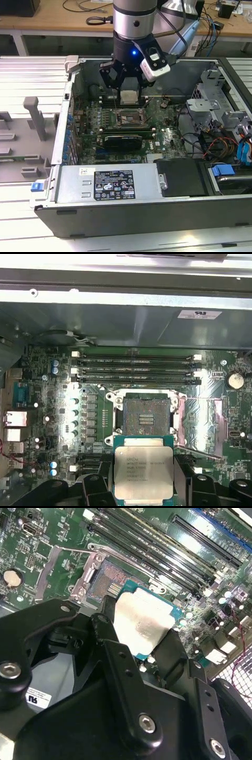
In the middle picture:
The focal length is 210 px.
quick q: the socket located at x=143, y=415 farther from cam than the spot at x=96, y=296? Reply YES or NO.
YES
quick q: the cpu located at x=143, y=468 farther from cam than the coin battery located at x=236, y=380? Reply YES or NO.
NO
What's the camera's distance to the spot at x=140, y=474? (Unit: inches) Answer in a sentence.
From where the picture was taken, the spot at x=140, y=474 is about 5.7 inches away.
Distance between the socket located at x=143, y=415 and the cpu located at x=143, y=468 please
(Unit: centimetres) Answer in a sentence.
From the socket located at x=143, y=415 to the cpu located at x=143, y=468 it is 11.8 centimetres.
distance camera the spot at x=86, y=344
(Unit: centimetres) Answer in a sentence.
Along the camera's viewing axis, the spot at x=86, y=344 is 26.3 centimetres out.
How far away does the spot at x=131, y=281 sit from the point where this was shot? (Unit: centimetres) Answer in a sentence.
The camera is separated from the spot at x=131, y=281 by 11.7 centimetres.
